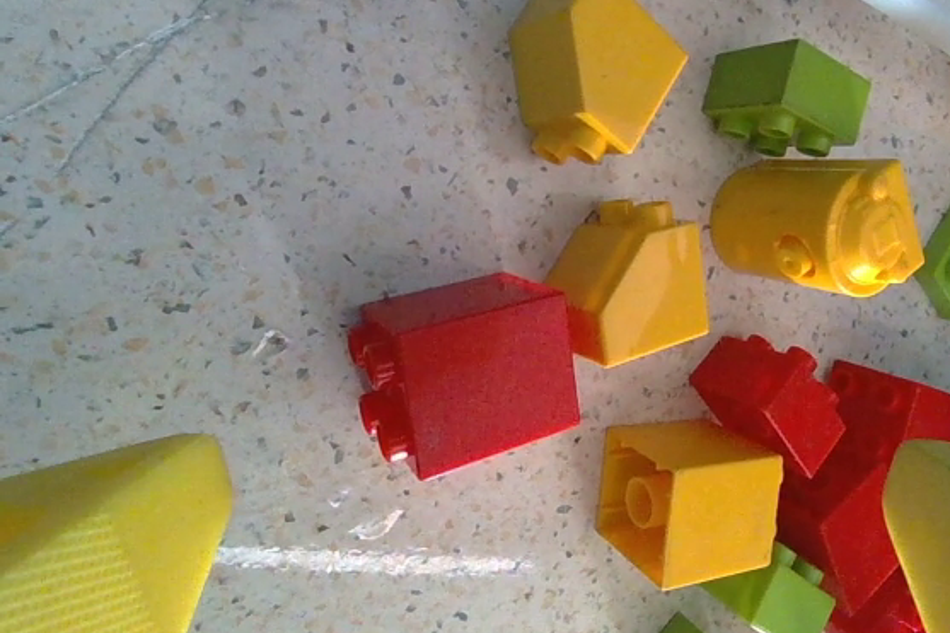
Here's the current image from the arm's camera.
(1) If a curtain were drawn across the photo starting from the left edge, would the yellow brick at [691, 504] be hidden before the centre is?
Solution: no
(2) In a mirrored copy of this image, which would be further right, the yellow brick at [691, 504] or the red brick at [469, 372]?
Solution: the red brick
